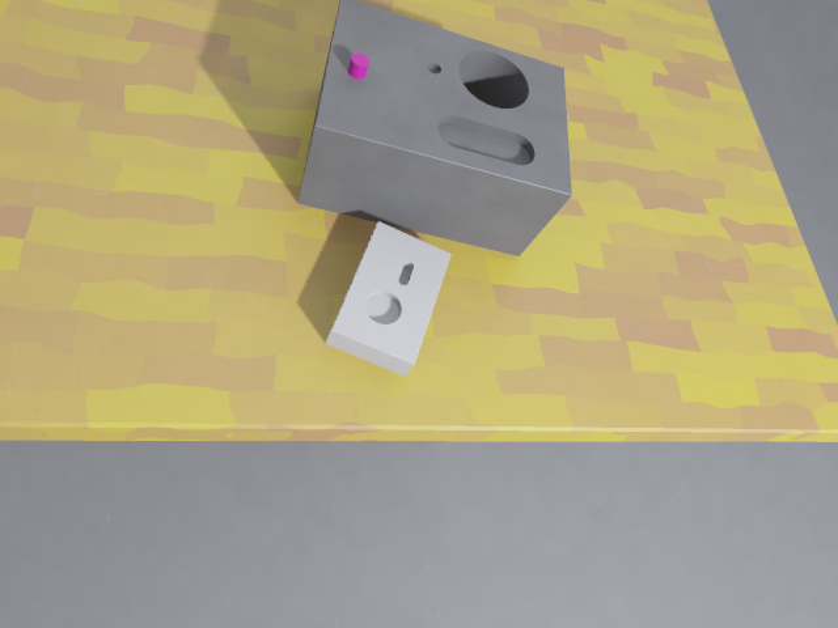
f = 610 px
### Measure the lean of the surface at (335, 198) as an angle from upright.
0°

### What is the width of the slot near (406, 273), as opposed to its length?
0.6 centimeters

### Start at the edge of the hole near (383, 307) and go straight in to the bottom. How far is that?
0.6 centimeters

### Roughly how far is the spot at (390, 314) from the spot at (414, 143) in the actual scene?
10.0 centimeters

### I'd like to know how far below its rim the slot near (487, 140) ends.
0.6 centimeters

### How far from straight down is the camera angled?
31°

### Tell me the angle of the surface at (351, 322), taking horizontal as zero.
0°

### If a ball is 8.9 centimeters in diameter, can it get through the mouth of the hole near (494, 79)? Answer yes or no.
No

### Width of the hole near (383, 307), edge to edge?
2.2 centimeters

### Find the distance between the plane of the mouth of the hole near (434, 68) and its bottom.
0.4 centimeters

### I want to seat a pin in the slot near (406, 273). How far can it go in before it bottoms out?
0.8 centimeters

